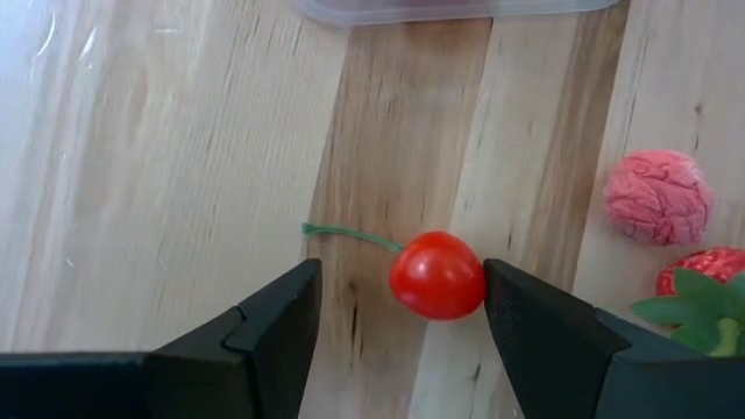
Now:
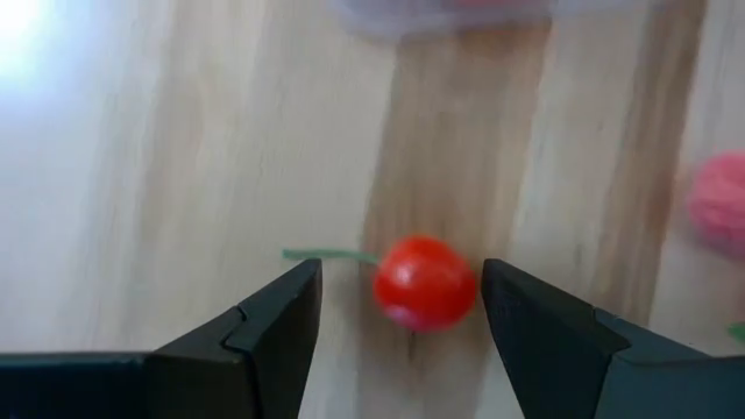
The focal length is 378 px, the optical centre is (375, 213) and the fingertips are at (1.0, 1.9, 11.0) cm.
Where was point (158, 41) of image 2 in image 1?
[104, 6]
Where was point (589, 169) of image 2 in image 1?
[522, 163]
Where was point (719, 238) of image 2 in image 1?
[628, 227]
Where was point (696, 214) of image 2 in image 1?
[611, 207]
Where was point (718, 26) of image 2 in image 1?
[635, 36]
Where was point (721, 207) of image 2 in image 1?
[632, 201]
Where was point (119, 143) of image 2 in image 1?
[58, 113]
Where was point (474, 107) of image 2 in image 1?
[419, 101]
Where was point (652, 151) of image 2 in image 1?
[577, 149]
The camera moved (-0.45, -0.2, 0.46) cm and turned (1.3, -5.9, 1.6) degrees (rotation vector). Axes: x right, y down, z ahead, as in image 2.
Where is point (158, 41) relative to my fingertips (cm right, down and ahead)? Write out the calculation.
Match in image 1: (104, 6)
Lens distortion: small
With the camera's turn undone = (104, 6) rotated by (-1.3, 5.9, -1.6) degrees = (157, 36)
Shift in y = 36 − 41 = -5 px, too small to triangulate
Depth ≈ 11.7 cm
Right of the camera = (x − centre x) × depth / focal length = (158 − 375) × 11.7 / 378 = -6.7 cm
Down from the camera = (y − centre y) × depth / focal length = (41 − 213) × 11.7 / 378 = -5.3 cm
From the fingertips = (right, down, depth) − fingertips = (-6.7, -5.3, 11.7) − (1.0, 1.9, 11.0) = (-7.7, -7.2, 0.7) cm
Would the fingertips close on that exact spot? no
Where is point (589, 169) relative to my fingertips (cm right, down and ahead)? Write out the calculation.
Match in image 1: (522, 163)
Lens distortion: small
With the camera's turn undone = (522, 163) rotated by (-1.3, 5.9, -1.6) degrees = (567, 165)
Shift in x = 567 − 589 = -22 px
Pixels from centre = 567 − 375 = 192 px
Depth = (focal length × move right − pixels from centre × move ahead) / shift = (378 × (-0.45) − 192 × 0.46) / (-22) = (-170.1 − 88.32) / (-22) = -258.42 / (-22) = 11.7 cm
Right of the camera = (x − centre x) × depth / focal length = (589 − 375) × 11.7 / 378 = 6.6 cm
Down from the camera = (y − centre y) × depth / focal length = (169 − 213) × 11.7 / 378 = -1.4 cm
From the fingertips = (right, down, depth) − fingertips = (6.6, -1.4, 11.7) − (1.0, 1.9, 11.0) = (5.6, -3.3, 0.7) cm
Would the fingertips close on that exact spot? no
